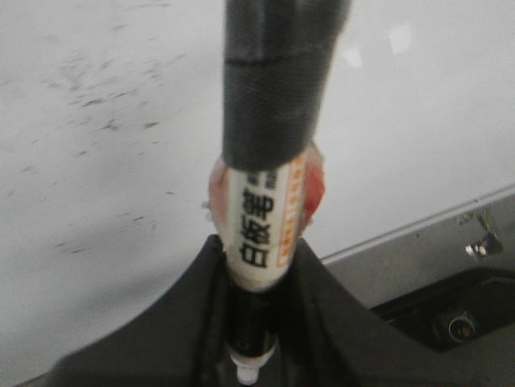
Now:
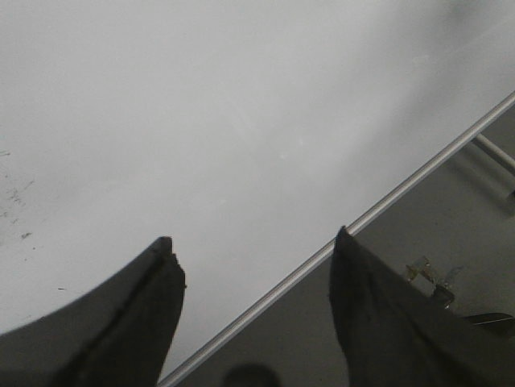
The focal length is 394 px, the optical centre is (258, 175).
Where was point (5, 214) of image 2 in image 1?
[131, 94]
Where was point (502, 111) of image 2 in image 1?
out of view
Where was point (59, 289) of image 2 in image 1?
[170, 193]
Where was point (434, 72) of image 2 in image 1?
out of view
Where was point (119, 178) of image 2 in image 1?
hidden
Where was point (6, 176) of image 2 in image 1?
[145, 40]
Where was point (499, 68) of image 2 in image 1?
out of view
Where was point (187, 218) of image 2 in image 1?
[336, 145]
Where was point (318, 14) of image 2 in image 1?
out of view
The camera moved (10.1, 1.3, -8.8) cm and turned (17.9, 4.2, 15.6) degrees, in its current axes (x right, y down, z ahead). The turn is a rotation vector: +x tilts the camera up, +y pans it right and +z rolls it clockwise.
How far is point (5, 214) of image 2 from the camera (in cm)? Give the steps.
Same point in image 1: (131, 94)
Lens distortion: small
With the camera's turn undone = (131, 94) rotated by (-17.9, -4.2, -15.6) degrees = (98, 259)
Disparity in x = 98 − 5 = 93 px
Pixels from centre = 98 − 258 = -160 px
Depth = (focal length × move right − pixels from centre × move ahead) / disparity = (394 × 10.1 − (-160) × (-8.8)) / 93 = (3979.4 − 1408) / 93 = 2571.4 / 93 = 27.6 cm
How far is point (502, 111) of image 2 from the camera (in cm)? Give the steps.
Same point in image 1: out of view, so can't triangulate
Estimated depth ≈ 50.1 cm
